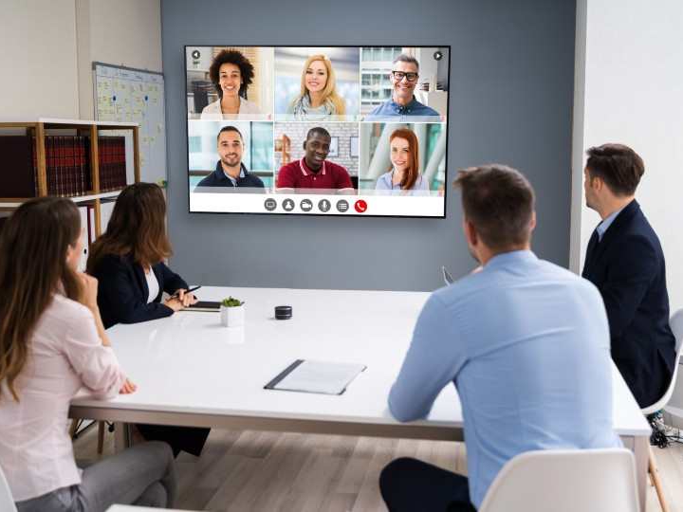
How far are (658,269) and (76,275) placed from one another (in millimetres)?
2244

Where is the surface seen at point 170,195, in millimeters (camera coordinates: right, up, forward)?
(-1317, 463, 6236)

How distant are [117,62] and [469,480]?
162 inches

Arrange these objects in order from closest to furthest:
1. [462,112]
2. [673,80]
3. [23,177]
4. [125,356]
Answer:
1. [125,356]
2. [23,177]
3. [673,80]
4. [462,112]

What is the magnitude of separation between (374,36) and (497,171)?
13.3 feet

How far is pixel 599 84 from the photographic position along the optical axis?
15.5 ft

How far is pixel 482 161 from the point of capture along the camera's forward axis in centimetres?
591

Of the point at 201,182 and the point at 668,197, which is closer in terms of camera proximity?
the point at 668,197

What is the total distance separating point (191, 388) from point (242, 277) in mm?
3781

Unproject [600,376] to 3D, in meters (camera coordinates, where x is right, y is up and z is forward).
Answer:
(0.62, -0.29, 1.98)

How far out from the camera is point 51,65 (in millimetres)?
4664

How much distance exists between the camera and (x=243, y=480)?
372 cm

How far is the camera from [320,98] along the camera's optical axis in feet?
19.3

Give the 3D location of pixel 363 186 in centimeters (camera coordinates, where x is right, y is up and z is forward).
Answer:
(16, 50, 590)

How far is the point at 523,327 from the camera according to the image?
193 centimetres

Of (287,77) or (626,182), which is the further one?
(287,77)

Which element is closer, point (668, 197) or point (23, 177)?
point (23, 177)

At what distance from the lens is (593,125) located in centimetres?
477

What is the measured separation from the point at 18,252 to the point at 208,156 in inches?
154

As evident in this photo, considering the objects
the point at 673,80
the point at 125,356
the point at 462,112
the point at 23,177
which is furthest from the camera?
the point at 462,112

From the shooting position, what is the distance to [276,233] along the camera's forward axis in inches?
243

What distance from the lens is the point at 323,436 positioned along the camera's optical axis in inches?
168

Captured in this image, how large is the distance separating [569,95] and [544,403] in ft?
14.1
